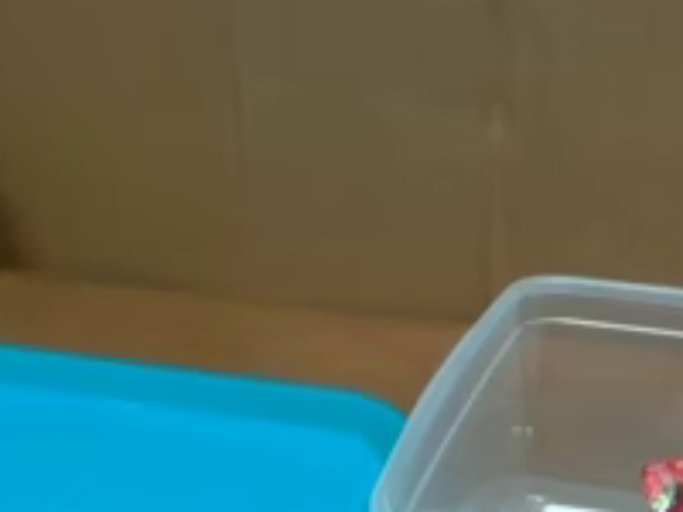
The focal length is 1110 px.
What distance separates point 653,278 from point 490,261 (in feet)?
0.30

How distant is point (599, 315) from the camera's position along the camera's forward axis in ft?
1.36

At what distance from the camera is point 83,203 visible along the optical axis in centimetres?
71.7

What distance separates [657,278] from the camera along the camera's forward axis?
1.985 ft

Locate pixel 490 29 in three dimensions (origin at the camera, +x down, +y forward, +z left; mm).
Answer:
(-117, 590, -78)

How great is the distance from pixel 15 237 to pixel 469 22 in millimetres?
342

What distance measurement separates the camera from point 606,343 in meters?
0.42

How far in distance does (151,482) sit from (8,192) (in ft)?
1.04

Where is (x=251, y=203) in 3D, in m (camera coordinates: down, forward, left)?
(-0.031, 0.675, 0.054)

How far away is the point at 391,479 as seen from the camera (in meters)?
0.29

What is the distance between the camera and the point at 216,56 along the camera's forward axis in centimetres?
64.8

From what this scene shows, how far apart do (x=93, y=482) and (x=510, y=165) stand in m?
0.28

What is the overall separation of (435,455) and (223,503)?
0.559 ft

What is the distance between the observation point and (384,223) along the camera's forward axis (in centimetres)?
64.9

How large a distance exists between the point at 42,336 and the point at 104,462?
172 millimetres

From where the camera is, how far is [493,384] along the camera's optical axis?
38.0cm

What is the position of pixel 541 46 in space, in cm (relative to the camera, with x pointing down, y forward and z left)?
(-10.8, 58.4, -10.4)

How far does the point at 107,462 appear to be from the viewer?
0.50 meters
